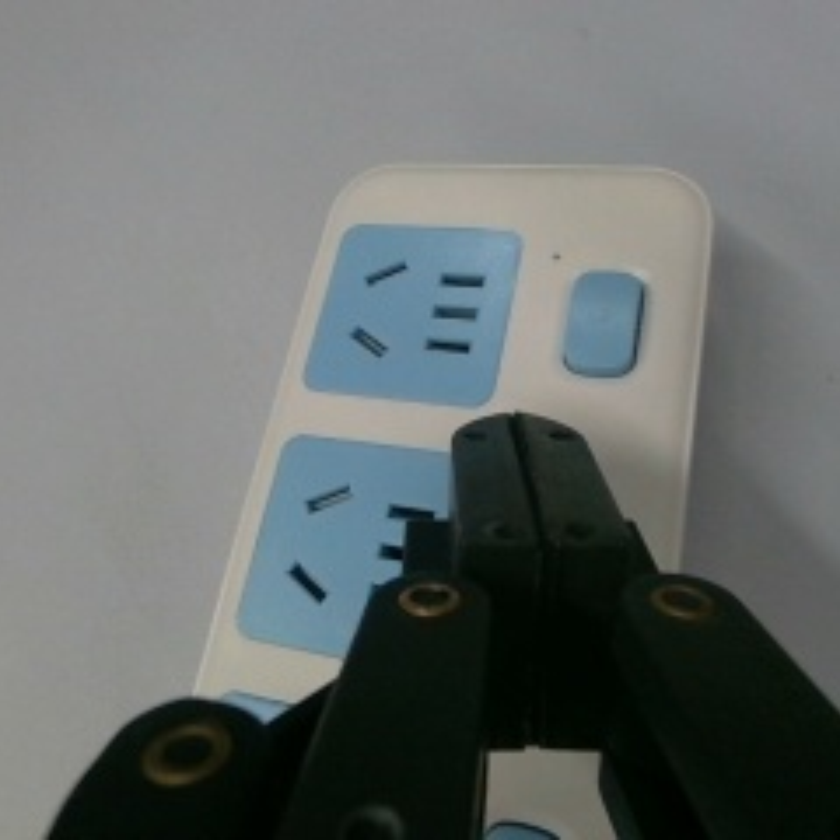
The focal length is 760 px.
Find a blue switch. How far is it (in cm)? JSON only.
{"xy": [603, 323], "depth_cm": 12.3}
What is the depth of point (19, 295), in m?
0.200
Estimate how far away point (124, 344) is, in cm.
18.5
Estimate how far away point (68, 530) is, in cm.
17.0
